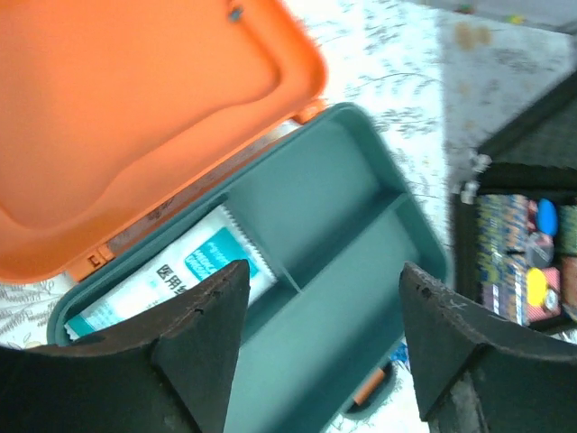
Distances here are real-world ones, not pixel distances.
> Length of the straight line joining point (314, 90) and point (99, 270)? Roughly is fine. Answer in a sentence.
The distance is about 16cm.
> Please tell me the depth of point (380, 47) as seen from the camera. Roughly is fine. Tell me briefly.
Roughly 42cm from the viewpoint.
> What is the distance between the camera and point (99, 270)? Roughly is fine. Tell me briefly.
19cm.
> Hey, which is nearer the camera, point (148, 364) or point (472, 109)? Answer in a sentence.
Point (148, 364) is the nearer one.
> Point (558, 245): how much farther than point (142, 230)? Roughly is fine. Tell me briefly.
30cm, approximately.
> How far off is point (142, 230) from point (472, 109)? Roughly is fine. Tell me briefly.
About 44cm apart.
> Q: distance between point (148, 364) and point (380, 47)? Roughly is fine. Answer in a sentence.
My estimate is 43cm.
